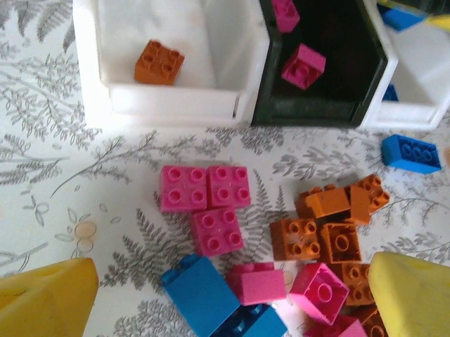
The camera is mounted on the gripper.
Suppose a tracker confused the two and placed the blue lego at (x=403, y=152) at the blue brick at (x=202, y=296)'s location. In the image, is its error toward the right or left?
Left
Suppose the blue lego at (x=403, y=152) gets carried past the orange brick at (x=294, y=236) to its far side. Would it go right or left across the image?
Left
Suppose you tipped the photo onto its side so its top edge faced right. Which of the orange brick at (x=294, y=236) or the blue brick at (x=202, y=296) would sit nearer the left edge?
The blue brick
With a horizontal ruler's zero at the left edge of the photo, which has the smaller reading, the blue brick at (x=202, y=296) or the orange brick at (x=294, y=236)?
The blue brick
